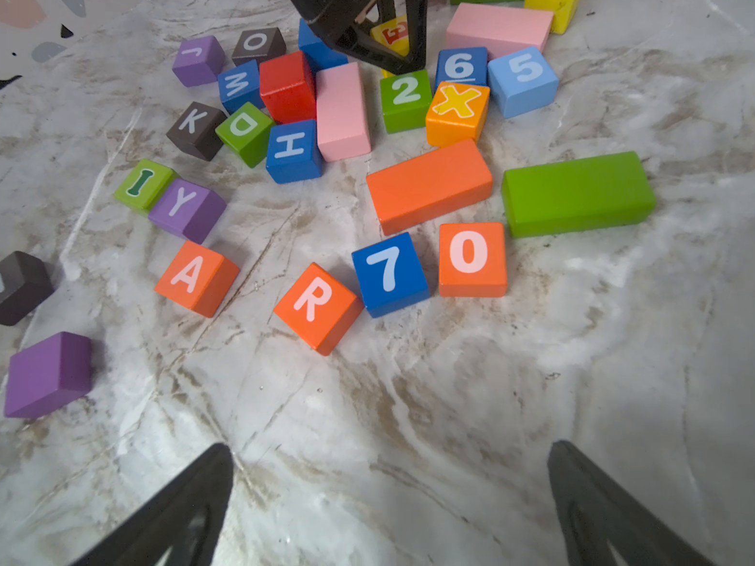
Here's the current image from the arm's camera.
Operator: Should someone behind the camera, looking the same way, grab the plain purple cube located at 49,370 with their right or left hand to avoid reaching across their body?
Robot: Left.
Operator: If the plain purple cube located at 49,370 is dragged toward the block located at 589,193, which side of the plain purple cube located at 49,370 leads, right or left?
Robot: Right.
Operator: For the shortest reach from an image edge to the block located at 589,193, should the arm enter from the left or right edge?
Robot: Right.
